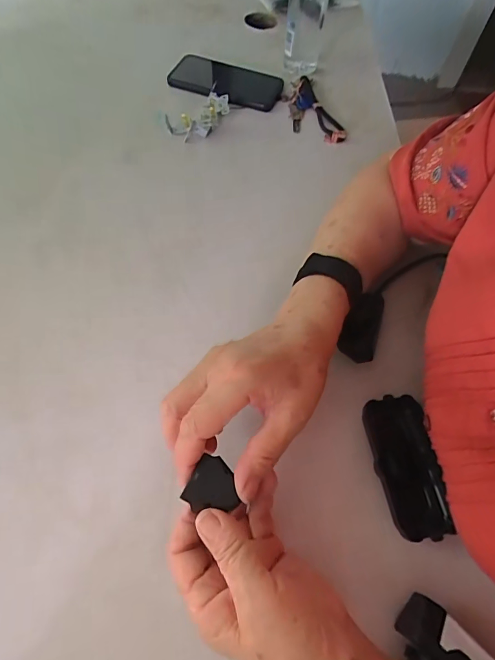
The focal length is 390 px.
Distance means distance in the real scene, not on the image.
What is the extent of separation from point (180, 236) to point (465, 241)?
0.32m

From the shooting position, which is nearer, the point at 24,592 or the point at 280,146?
the point at 24,592

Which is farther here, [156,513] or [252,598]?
[156,513]

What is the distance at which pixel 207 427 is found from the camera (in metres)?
0.26

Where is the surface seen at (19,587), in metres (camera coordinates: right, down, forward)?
(-0.172, 0.194, 0.294)

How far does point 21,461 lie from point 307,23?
0.70 meters

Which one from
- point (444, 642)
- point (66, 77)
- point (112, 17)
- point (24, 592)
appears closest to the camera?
point (444, 642)

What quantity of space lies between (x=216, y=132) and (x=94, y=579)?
539 millimetres

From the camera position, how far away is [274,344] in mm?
289

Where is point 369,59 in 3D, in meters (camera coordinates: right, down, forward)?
(0.203, -0.447, 0.646)

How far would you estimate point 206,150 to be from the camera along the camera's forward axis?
1.812 ft

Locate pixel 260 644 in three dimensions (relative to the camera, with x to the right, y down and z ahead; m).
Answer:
(0.007, 0.175, 0.218)

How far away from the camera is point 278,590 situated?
225 millimetres

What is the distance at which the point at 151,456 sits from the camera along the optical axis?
347 mm

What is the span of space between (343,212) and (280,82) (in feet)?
1.18

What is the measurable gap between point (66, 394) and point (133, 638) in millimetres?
200

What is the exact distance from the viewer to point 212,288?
0.44 metres

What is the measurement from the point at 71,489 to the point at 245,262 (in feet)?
0.95

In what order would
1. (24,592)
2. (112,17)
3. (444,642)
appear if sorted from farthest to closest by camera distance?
(112,17) → (24,592) → (444,642)

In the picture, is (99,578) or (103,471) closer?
(99,578)

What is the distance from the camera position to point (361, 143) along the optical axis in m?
0.57

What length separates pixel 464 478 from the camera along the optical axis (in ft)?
0.84

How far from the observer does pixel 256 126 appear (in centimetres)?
57.7
